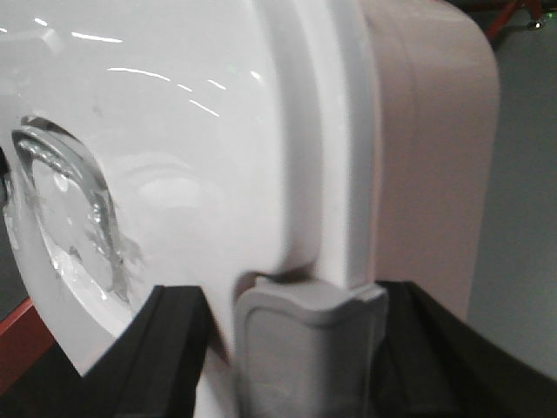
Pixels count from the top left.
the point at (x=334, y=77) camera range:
0.088 m
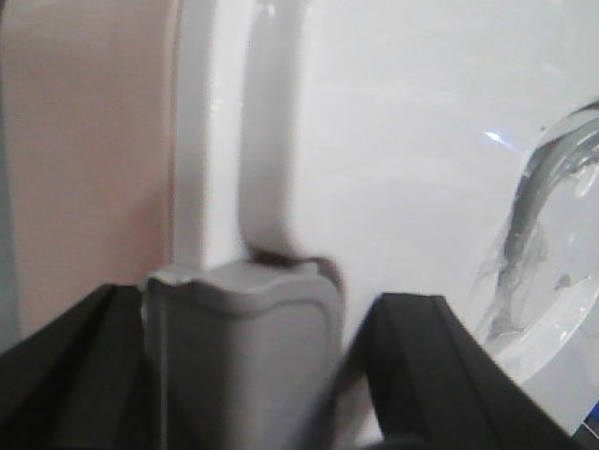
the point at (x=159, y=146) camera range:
0.097 m
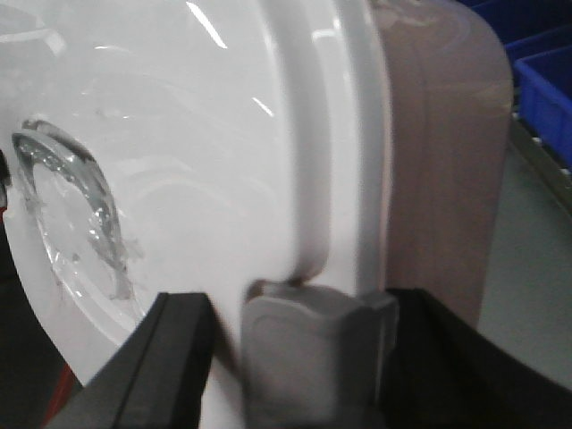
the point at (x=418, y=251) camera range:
0.103 m
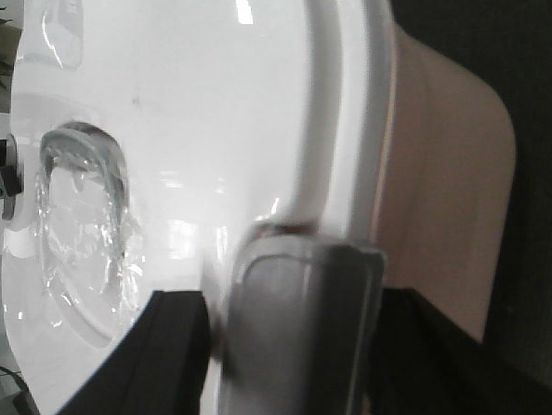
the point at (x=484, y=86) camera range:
0.164 m
